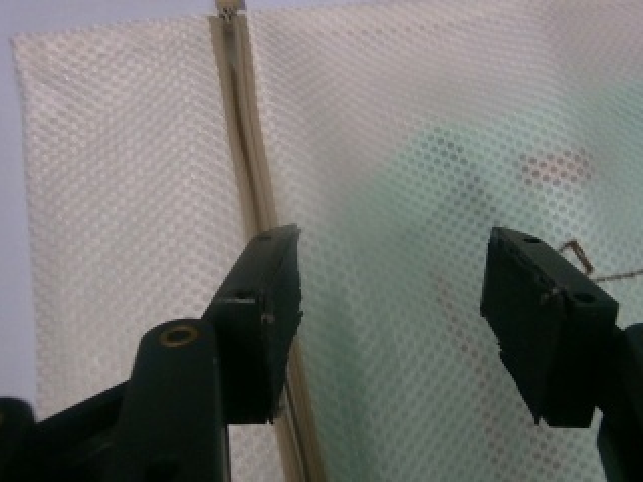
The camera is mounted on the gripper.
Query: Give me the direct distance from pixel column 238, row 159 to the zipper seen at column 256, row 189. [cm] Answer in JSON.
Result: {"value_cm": 1.4}
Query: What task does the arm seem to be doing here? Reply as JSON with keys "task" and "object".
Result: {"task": "likely opening or closing the zipper", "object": "mesh bag"}
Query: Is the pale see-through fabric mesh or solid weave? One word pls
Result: Mesh
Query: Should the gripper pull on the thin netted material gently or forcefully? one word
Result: Gently
